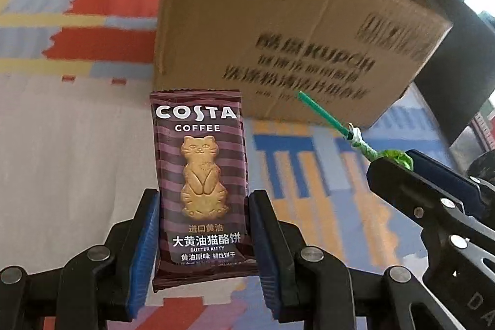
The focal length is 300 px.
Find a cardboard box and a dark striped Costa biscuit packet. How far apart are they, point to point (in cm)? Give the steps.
Cardboard box: pixel (271, 9), depth ≈ 17.7 cm
Dark striped Costa biscuit packet: pixel (198, 126), depth ≈ 13.6 cm
Offset in the image plane ≈ 8.6 cm
Depth offset = 17.7 - 13.6 = 4.1 cm
Distance = √(offset in the image plane² + depth offset²) = √(8.6² + 4.1²) = 9.5 cm
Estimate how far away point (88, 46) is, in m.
0.295
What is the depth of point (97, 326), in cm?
5.2
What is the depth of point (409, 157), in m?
0.133
